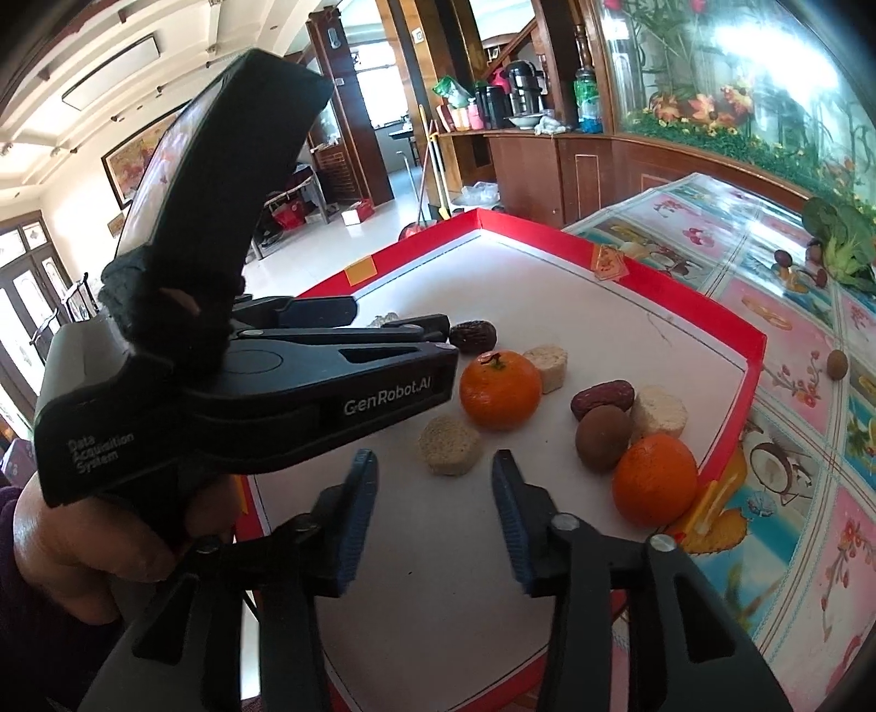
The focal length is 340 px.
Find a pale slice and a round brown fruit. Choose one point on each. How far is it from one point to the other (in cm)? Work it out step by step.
Pale slice: at (552, 359), depth: about 15.2 cm
Round brown fruit: at (603, 431), depth: about 11.4 cm
Gap in the image plane: about 2.9 cm
Depth gap = 15.2 - 11.4 = 3.8 cm
Distance = sqrt(gap in the image plane^2 + depth gap^2) = sqrt(2.9^2 + 3.8^2) = 4.8 cm
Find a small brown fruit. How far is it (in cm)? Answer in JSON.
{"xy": [472, 337], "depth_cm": 17.9}
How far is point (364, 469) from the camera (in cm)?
10.2
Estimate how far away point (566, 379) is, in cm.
16.2
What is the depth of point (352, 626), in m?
0.098
